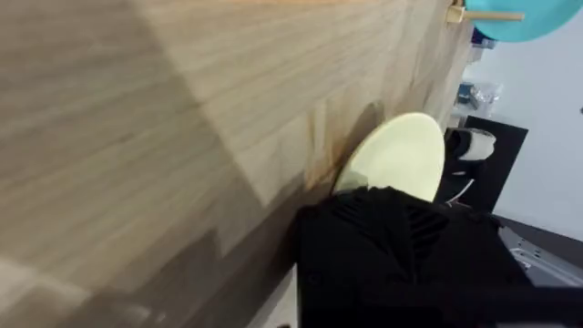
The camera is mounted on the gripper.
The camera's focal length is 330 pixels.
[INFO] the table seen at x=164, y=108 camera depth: 7.0cm
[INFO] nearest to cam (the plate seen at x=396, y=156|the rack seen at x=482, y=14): the plate
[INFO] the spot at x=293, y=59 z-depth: 11.0cm
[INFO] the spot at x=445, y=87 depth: 60.9cm
